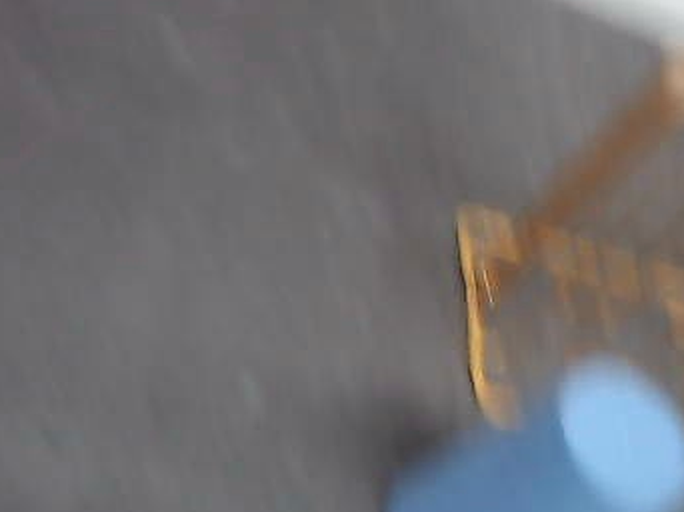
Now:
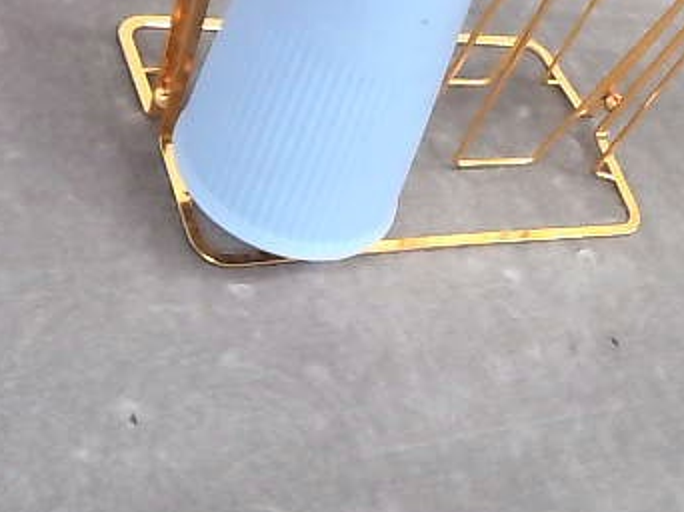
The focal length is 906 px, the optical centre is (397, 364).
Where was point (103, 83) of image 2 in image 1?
[446, 273]
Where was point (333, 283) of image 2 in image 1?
hidden
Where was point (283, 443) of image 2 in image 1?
out of view
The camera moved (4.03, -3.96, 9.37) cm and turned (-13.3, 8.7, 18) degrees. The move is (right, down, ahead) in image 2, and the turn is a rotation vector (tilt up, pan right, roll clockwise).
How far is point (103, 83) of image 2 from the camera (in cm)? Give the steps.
In image 1: (446, 273)
Lens distortion: small
With the camera's turn undone = (446, 273) rotated by (13.3, -8.7, -18) degrees = (242, 64)
Disparity in x = 242 - 103 = 139 px
Pixels from centre = 242 - 397 = -155 px
Depth = (focal length * move right - pixels from centre * move ahead) / disparity = (906 * 4.03 - (-155) * 9.37) / 139 = (3651.18 - (-1452.35)) / 139 = 5103.53 / 139 = 36.7 cm
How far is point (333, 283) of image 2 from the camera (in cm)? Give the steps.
In image 1: hidden, so can't triangulate
Estimated depth ~ 36.5 cm
